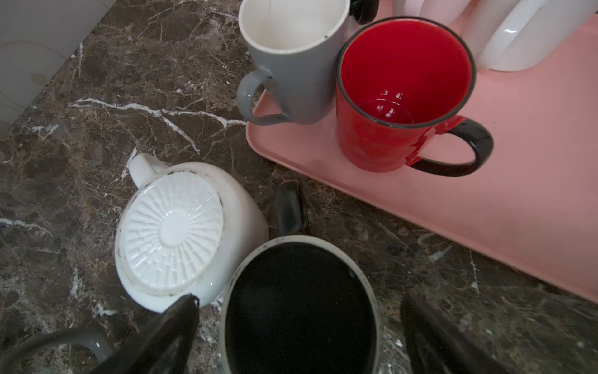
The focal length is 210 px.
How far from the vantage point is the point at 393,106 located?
0.670ft

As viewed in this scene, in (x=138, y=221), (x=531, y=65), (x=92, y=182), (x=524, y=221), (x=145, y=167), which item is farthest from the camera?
(x=92, y=182)

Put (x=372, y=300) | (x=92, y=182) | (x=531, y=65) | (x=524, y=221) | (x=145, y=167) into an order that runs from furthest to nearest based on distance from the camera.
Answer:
1. (x=92, y=182)
2. (x=531, y=65)
3. (x=524, y=221)
4. (x=145, y=167)
5. (x=372, y=300)

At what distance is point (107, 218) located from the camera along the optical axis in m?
0.242

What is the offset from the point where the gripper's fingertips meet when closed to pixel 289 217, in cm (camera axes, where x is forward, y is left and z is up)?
(3.5, 0.6, 3.2)

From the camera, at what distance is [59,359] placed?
0.206m

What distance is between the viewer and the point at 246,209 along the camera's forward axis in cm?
13.9

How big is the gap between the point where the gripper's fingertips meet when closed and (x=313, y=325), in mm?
15

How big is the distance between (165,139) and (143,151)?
0.031 meters

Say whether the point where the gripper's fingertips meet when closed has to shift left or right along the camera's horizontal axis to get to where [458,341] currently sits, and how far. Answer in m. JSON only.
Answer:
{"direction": "right", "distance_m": 0.050}

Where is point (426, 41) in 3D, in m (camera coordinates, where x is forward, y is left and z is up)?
(0.154, -0.095, 0.099)

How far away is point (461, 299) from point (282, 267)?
0.541 feet

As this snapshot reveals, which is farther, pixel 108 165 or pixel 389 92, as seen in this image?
pixel 108 165

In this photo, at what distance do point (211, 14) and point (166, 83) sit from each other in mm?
126

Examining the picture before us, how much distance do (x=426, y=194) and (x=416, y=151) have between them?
5.2 centimetres

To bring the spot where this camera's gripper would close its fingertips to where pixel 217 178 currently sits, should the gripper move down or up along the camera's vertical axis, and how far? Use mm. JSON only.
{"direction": "up", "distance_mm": 55}

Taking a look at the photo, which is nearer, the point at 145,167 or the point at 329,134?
the point at 145,167

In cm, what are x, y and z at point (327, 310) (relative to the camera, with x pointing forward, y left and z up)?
(10.1, -1.4, -5.6)

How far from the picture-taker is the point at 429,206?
0.641ft

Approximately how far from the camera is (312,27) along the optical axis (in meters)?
0.178

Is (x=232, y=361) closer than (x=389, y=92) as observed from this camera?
Yes

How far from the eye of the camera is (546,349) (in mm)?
158

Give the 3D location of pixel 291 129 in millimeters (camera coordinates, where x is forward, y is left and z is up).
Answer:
(239, 7, 60)

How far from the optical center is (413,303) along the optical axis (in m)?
0.085

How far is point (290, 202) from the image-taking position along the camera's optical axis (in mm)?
134

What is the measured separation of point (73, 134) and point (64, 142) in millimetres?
16

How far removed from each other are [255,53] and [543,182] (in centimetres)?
26.8
